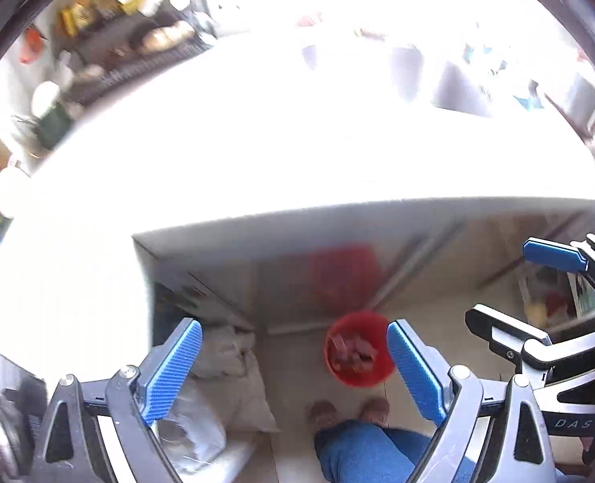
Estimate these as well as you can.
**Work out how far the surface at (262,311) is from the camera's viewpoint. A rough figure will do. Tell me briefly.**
The depth is 560 millimetres.

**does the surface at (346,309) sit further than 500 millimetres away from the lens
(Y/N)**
Y.

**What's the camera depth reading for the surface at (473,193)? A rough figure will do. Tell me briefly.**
Around 170 millimetres.

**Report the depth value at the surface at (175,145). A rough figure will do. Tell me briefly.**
I'd estimate 203 millimetres.

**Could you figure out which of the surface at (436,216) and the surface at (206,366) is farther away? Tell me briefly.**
The surface at (206,366).

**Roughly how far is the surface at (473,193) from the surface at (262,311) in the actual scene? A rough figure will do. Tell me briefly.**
roughly 501 millimetres

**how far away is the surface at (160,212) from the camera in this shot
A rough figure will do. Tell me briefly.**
That's 165 millimetres.

